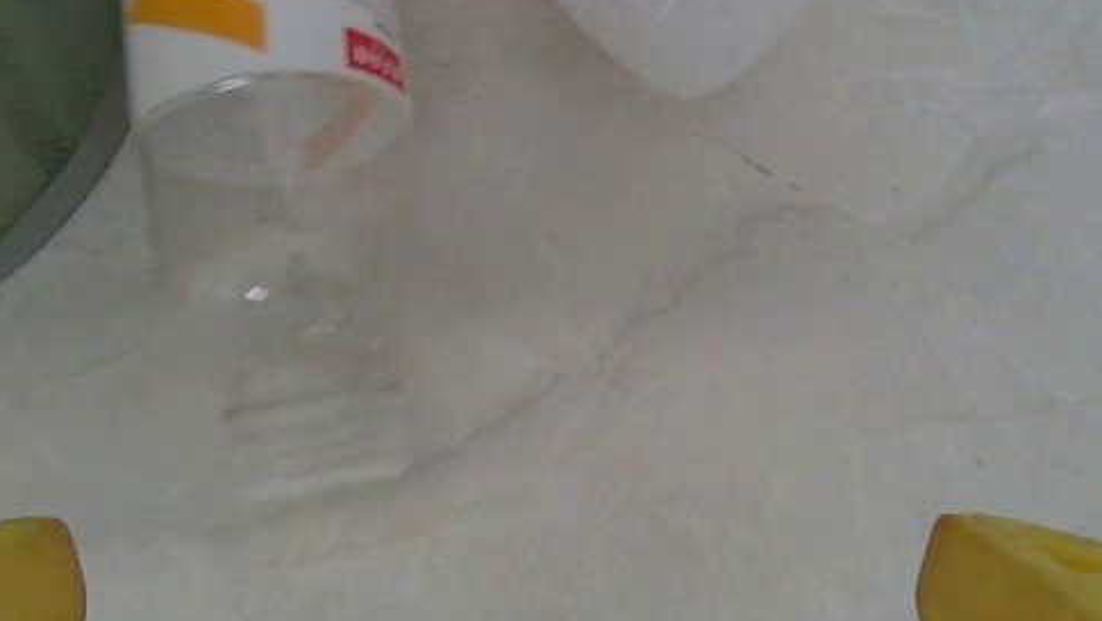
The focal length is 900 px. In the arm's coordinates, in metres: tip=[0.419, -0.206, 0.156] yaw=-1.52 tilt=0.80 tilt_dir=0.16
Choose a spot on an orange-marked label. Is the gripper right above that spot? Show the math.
Orange-marked label: at (178, 5)
Where the gripper would land: (558, 555)
Gap right in the picture ≈ -0.077 m
Gap up in the picture ≈ 0.116 m
Picture right, in the arm's axes = (cos(yaw), sin(yaw)) = (cos(-1.52), sin(-1.52)) = (0.051, -0.999)
Picture up, in the arm's axes = (-sin(yaw), cos(yaw)) = (0.999, 0.051)
Move = gap right × picture right + gap up × picture up = -0.077 × (0.051, -0.999) + 0.116 × (0.999, 0.051) = (0.112, 0.083) m
Target = tip + move = (0.419, -0.206) + (0.112, 0.083) = (0.531, -0.123) m
Distance to move = √(0.112² + 0.083²) = 0.139 m
Lined up (within 0.02 m)? 0.139 ≥ 0.02, so no
